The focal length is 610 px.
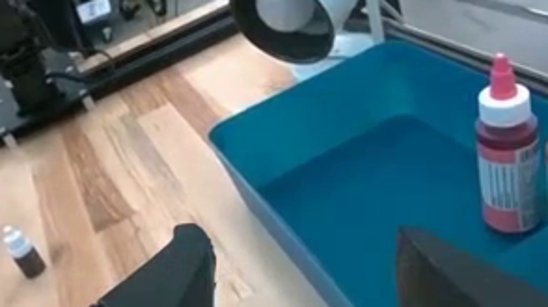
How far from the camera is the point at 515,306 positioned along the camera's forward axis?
0.249 feet

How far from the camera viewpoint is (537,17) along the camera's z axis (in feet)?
8.603

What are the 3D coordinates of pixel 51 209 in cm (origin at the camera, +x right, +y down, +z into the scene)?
(-22.0, 5.5, 59.1)

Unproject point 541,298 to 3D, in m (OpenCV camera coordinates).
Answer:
(0.034, 0.018, 0.078)

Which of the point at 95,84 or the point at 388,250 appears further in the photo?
the point at 95,84

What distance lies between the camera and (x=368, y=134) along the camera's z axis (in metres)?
0.541

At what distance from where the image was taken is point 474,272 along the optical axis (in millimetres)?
86

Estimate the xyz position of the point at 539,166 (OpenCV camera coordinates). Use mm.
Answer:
(161, 8, 376)

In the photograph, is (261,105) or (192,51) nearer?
(261,105)

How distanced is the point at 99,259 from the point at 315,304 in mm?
199

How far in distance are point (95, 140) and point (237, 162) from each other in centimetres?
25.3

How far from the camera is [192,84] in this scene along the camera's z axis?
738mm

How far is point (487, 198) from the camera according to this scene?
39.5cm

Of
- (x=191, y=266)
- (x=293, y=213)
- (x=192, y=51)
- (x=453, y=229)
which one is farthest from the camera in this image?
(x=192, y=51)

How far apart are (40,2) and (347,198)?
87.7 cm

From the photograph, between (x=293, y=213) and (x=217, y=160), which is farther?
(x=217, y=160)

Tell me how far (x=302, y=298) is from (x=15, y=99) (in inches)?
20.74

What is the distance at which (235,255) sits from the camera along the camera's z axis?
0.457 m

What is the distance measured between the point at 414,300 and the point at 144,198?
484 millimetres

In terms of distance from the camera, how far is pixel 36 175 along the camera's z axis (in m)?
0.656

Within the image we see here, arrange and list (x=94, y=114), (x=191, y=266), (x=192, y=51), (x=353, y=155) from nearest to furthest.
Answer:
1. (x=191, y=266)
2. (x=353, y=155)
3. (x=94, y=114)
4. (x=192, y=51)

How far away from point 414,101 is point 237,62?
288 mm

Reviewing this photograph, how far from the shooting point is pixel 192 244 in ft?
0.319
